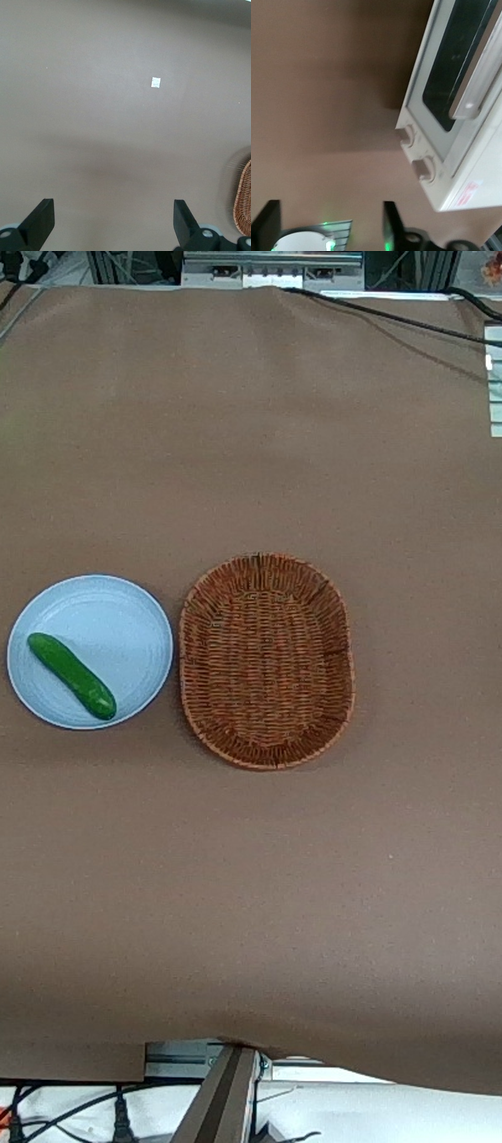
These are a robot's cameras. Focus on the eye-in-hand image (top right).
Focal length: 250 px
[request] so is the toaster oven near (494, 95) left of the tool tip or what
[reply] no
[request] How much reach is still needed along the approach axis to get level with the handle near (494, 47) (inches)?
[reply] The forward distance from the fingertips along the tool axis to the handle near (494, 47) is 3.0 in.
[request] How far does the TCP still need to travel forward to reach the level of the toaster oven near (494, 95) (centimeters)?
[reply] Along the gripper's pointing direction, the toaster oven near (494, 95) lies ahead of the fingertips by 9.3 cm.
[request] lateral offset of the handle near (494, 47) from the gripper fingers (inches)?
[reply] For the fingers to line up with the handle near (494, 47), the hand should shift 5.3 in right.
